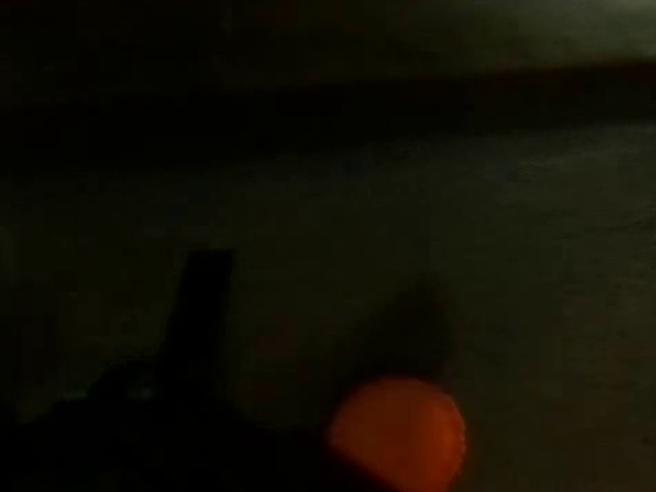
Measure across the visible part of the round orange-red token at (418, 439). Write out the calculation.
Actual span ~ 3.0 cm
Endpoints: (350, 395), (462, 467)
Span in the image = sqrt((462 - 350)**2 + (467 - 395)**2) = 133 px
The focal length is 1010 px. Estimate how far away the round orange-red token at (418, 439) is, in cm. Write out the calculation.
Depth = focal length * actual span / span in the image = 1010 * 3.0 / 133 = 22.8 cm
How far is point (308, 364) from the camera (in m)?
0.238
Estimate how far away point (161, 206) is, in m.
0.229
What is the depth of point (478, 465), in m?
0.248
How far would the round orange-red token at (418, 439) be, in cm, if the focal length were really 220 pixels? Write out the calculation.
Depth = focal length * actual span / span in the image = 220 * 3.0 / 133 = 5.0 cm
